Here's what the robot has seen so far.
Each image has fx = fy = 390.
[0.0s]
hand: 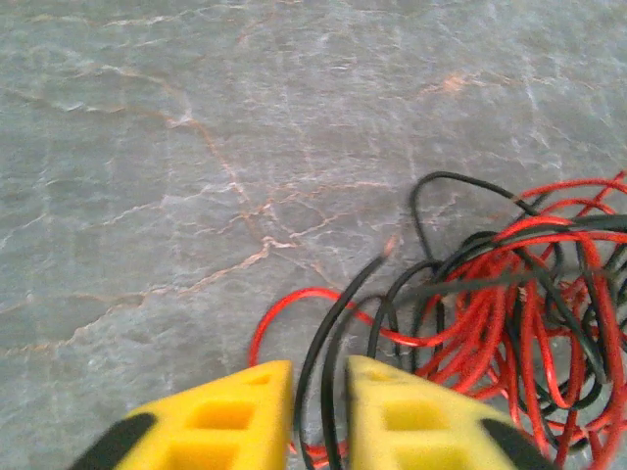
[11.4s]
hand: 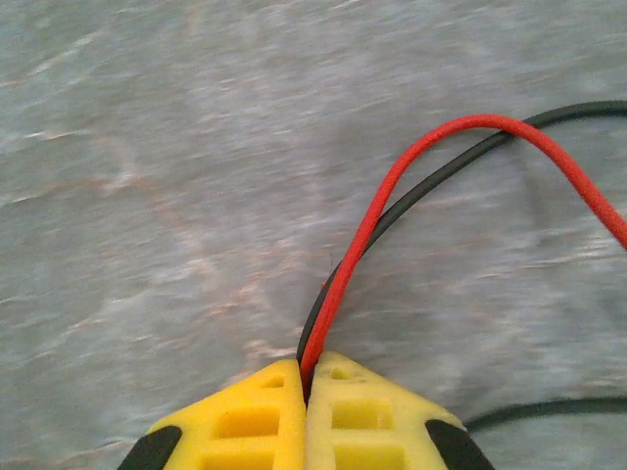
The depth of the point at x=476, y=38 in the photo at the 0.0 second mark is 24.6 cm.
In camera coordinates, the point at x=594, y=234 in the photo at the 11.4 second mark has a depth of 9.2 cm.
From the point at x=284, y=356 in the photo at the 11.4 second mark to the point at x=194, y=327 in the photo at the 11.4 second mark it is 2.6 cm.
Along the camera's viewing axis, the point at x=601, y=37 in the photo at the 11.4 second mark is 10.0 cm out.
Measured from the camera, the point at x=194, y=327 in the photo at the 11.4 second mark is 10.5 cm away.
